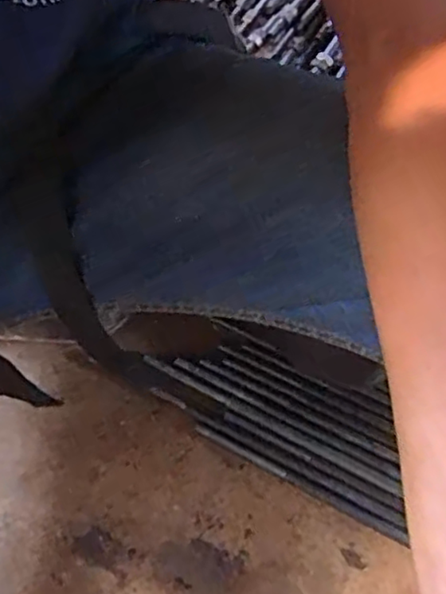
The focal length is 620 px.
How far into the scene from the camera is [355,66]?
277mm

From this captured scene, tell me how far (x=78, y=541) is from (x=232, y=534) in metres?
0.147

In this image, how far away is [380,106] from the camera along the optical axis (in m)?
0.263

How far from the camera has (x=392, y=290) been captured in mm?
256

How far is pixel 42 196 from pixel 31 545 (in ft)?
1.314

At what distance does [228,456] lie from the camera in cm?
66.2

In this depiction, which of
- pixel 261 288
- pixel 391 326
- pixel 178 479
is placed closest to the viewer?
pixel 391 326

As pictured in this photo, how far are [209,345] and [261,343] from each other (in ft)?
0.183

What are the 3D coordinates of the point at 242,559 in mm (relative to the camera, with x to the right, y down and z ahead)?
(21, 245, 647)

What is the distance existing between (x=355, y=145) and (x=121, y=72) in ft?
0.601

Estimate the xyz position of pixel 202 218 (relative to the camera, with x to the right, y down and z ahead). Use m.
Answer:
(-0.012, -0.051, 0.383)

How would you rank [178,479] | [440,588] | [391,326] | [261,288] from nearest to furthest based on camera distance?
[440,588]
[391,326]
[261,288]
[178,479]

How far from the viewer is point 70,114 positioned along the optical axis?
14.96 inches

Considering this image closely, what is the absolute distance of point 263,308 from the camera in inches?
14.54

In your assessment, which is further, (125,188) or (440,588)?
(125,188)

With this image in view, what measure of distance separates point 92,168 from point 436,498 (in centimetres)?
26.8

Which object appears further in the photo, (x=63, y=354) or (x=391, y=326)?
(x=63, y=354)

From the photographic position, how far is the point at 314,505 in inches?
25.55

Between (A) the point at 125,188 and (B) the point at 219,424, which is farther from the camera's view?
(B) the point at 219,424

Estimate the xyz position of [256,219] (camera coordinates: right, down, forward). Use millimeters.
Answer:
(21, -50, 376)

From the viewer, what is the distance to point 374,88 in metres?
0.266

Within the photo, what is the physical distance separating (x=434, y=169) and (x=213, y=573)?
1.680ft

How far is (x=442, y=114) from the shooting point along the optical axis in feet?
0.811
